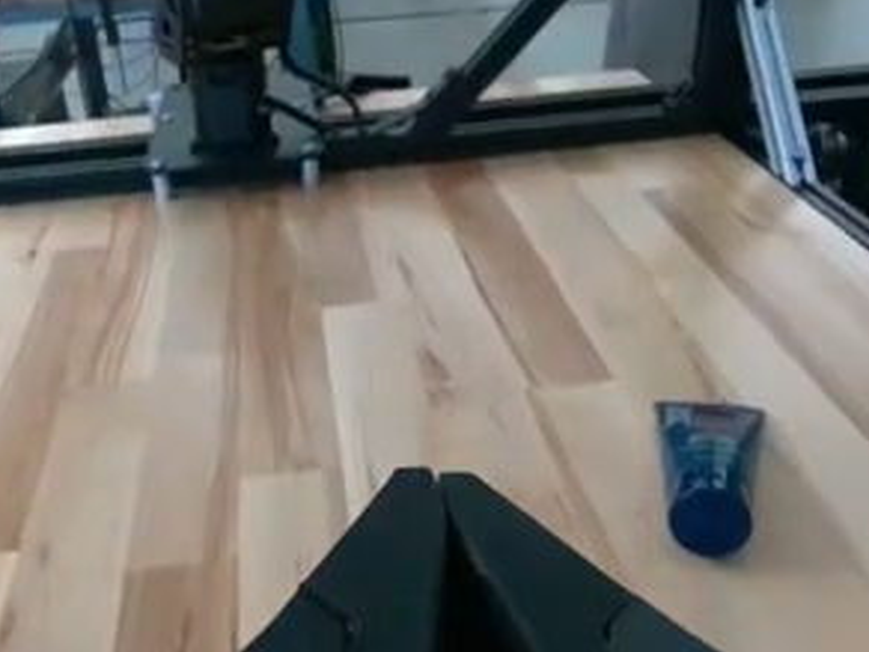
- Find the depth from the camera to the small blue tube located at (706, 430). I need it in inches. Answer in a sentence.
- The range from the camera to the small blue tube located at (706, 430) is 15.4 inches.
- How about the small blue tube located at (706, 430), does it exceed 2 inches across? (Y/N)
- N
